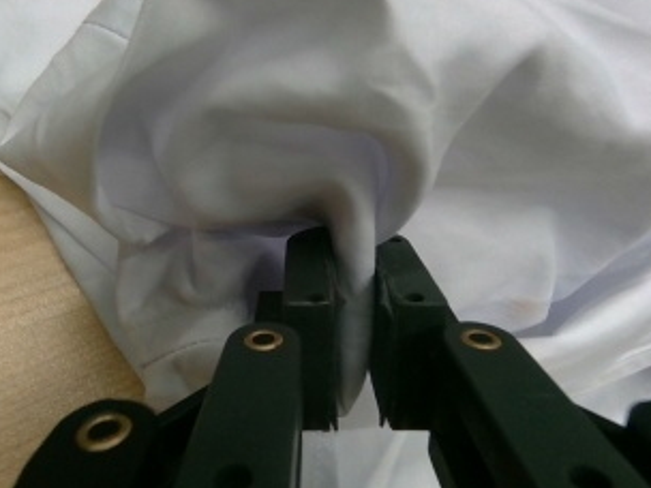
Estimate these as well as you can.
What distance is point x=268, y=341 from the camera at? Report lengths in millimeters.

70 millimeters

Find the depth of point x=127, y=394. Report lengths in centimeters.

10.7 centimeters

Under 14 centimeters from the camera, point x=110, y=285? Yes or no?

yes

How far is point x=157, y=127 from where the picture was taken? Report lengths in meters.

0.084 meters

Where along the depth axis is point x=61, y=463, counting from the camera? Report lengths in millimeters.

51 millimeters

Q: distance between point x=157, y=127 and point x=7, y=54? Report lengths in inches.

3.7 inches

